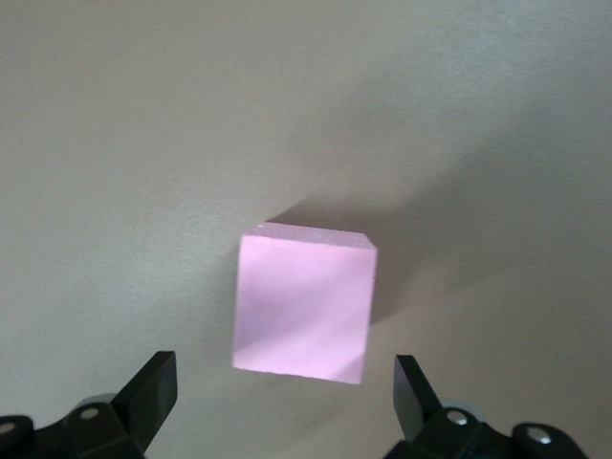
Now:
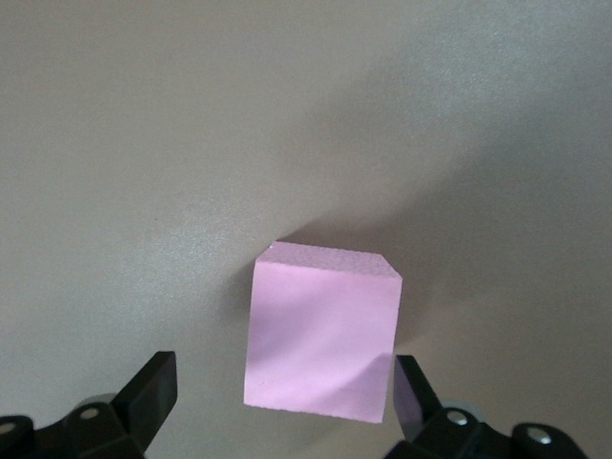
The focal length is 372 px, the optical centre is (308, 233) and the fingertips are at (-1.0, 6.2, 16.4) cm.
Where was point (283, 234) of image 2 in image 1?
[272, 215]
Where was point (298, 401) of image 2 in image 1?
[283, 364]
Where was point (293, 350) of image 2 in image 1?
[277, 317]
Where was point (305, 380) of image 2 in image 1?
[289, 345]
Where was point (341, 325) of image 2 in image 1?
[321, 293]
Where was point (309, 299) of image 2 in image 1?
[291, 269]
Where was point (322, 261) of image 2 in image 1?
[305, 236]
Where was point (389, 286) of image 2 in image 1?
[365, 257]
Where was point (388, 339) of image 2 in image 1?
[364, 307]
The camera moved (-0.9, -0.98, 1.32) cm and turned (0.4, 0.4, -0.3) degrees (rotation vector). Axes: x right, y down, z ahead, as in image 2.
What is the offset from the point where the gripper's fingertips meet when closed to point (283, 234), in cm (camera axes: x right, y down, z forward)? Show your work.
Same point in image 1: (272, 215)
Lens distortion: small
With the camera's turn undone = (272, 215) rotated by (-0.4, -0.4, 0.3) degrees = (269, 217)
Disparity in y = 217 - 234 = -17 px
Pixels from centre = 217 - 233 = -16 px
Depth = (focal length * move down - pixels from centre * move ahead) / disparity = (372 * (-0.98) - (-16) * 1.32) / (-17) = (-364.56 - (-21.12)) / (-17) = -343.44 / (-17) = 20.2 cm
Right of the camera = (x - centre x) * depth / focal length = (283 - 308) * 20.2 / 372 = -1.4 cm
Down from the camera = (y - centre y) * depth / focal length = (234 - 233) * 20.2 / 372 = 0.1 cm
From the fingertips = (right, down, depth) - fingertips = (-1.4, 0.1, 20.2) - (-1.0, 6.2, 16.4) = (-0.4, -6.1, 3.8) cm
Between the fingers? no
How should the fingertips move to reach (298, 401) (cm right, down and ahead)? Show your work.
Same point in image 1: (283, 364)
Lens distortion: small
With the camera's turn undone = (283, 364) rotated by (-0.4, -0.4, 0.3) degrees = (280, 367)
Disparity in y = 367 - 401 = -34 px
Pixels from centre = 367 - 233 = 134 px
Depth = (focal length * move down - pixels from centre * move ahead) / disparity = (372 * (-0.98) - 134 * 1.32) / (-34) = (-364.56 - 176.88) / (-34) = -541.44 / (-34) = 15.9 cm
Right of the camera = (x - centre x) * depth / focal length = (298 - 308) * 15.9 / 372 = -0.4 cm
Down from the camera = (y - centre y) * depth / focal length = (401 - 233) * 15.9 / 372 = 7.2 cm
From the fingertips = (right, down, depth) - fingertips = (-0.4, 7.2, 15.9) - (-1.0, 6.2, 16.4) = (0.6, 1.0, -0.5) cm
Between the fingers? yes
